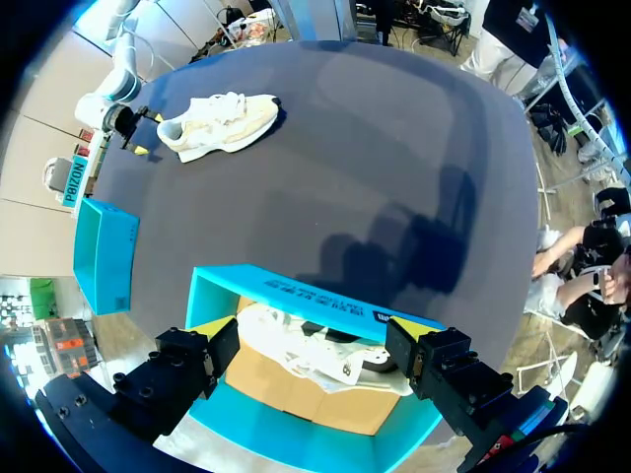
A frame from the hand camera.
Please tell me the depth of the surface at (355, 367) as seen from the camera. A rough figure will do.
22 centimetres

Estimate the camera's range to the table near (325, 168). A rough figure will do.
36 centimetres

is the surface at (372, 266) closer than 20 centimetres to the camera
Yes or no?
no

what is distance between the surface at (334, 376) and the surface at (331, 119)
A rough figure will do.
44 centimetres

